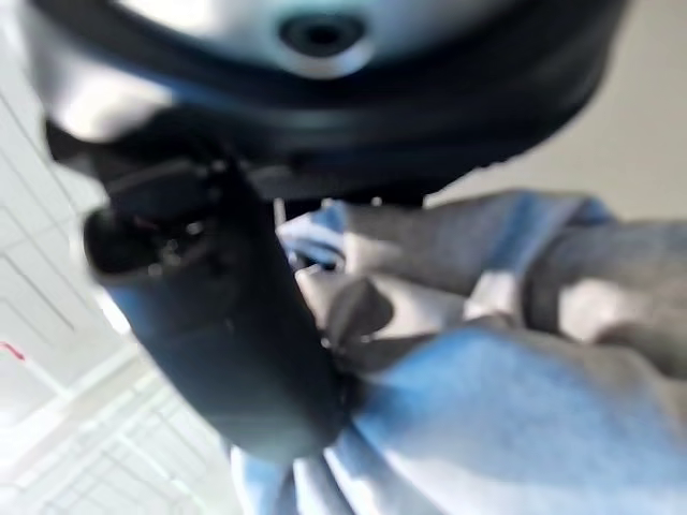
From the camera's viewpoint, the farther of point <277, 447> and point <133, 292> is point <277, 447>.
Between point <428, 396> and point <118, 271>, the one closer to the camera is point <118, 271>.
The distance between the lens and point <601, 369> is 7.2 cm.
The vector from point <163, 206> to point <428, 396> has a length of 7.8 cm.
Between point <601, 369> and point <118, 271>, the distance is 10.5 cm.
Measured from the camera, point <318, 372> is 8.6 cm away.
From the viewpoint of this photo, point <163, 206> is 6.2 cm away.
